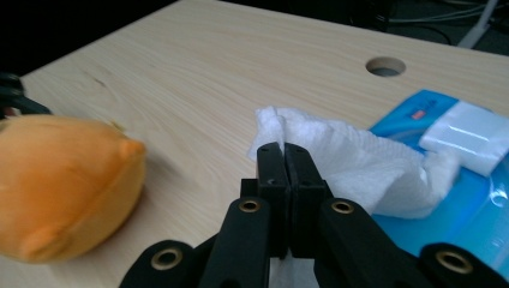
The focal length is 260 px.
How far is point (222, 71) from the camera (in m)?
0.407
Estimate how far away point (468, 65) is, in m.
0.323
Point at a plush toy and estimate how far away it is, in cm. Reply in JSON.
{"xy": [60, 185], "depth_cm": 17.9}
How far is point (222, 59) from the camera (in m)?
0.432
